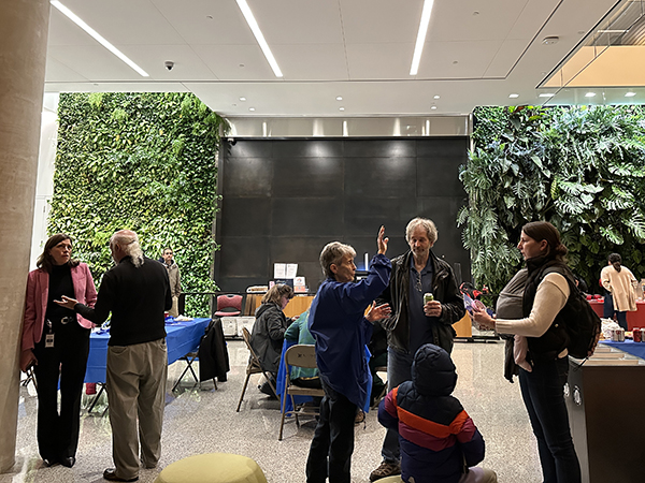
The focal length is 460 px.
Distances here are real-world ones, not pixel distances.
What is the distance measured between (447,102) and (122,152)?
7724 millimetres

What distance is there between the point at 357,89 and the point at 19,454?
796 centimetres

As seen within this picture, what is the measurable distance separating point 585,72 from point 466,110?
2755mm

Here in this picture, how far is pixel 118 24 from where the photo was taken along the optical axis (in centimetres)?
655

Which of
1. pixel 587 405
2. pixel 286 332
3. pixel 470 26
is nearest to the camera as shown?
pixel 587 405

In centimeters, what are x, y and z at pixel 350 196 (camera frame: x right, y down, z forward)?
(70, -109, 1129)

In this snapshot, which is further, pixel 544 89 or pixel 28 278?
pixel 544 89

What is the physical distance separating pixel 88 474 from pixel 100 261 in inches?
348

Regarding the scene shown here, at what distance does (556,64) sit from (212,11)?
575 cm

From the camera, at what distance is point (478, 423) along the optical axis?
4203mm

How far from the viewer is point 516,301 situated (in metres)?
2.54

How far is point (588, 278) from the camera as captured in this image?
10.4 meters

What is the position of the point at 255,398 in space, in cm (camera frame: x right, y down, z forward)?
(-72, 170, 499)

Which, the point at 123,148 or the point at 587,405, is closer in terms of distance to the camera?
the point at 587,405

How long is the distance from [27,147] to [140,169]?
8353 millimetres

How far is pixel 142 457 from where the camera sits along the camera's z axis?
3.28 metres

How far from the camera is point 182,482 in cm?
195

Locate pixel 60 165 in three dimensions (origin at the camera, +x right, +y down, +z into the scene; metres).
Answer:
(-6.39, -1.85, 11.29)

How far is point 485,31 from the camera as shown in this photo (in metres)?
6.62

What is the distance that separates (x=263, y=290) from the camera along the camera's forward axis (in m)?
9.58

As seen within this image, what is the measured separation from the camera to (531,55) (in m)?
7.49

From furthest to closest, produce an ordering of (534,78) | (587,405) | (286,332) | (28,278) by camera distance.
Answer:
(534,78) > (286,332) > (28,278) > (587,405)

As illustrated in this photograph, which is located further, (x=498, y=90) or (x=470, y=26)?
(x=498, y=90)
